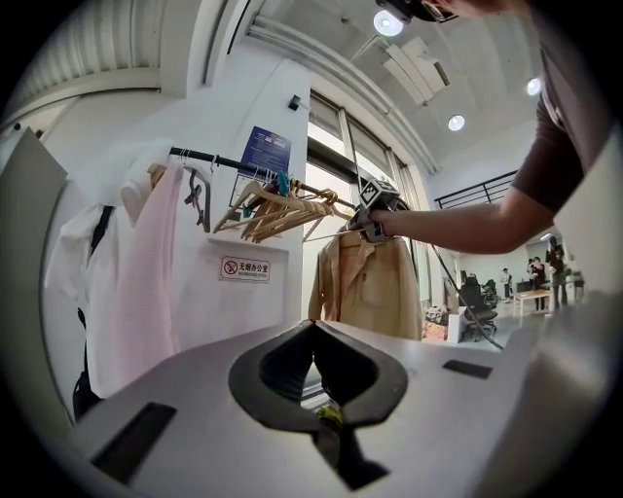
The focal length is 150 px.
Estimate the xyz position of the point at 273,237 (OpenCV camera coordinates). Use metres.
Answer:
(-0.211, -0.058, 0.784)

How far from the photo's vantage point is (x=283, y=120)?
3.392ft

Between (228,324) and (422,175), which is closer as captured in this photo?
(228,324)

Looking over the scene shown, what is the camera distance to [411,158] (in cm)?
359.8

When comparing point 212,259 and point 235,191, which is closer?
point 212,259

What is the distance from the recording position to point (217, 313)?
594 millimetres

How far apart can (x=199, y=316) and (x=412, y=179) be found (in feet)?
17.197

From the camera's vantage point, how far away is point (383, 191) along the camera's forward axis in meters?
0.341

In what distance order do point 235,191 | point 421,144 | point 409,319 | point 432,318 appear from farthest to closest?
point 421,144 > point 432,318 > point 235,191 > point 409,319

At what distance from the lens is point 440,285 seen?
2.642 meters

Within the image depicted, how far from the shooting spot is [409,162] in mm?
3752

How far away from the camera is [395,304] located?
18.09 inches

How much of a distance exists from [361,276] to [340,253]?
0.196 m

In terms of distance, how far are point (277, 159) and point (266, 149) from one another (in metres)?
0.107

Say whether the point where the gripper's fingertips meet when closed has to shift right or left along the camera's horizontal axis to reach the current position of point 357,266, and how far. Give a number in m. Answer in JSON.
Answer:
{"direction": "right", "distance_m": 0.180}

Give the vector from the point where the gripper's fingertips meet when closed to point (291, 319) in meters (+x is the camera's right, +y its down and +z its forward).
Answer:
(-0.121, 0.344, 0.656)

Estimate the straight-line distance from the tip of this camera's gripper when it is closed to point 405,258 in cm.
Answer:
49.3

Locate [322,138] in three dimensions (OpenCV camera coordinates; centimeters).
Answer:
(17.9, -181.0, 208.3)

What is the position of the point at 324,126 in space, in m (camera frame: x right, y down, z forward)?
(0.243, -2.311, 2.314)

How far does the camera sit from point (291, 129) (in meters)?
1.056

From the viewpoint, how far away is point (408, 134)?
316.6 centimetres

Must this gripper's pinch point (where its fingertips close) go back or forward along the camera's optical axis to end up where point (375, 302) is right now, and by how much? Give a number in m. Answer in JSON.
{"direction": "forward", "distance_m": 0.410}

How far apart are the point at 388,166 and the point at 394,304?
409.4 centimetres

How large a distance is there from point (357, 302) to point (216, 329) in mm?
660

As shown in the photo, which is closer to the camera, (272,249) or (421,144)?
(272,249)

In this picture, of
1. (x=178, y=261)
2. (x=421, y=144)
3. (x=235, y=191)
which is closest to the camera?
(x=178, y=261)

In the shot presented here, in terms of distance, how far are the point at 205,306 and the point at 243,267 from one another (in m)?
0.265
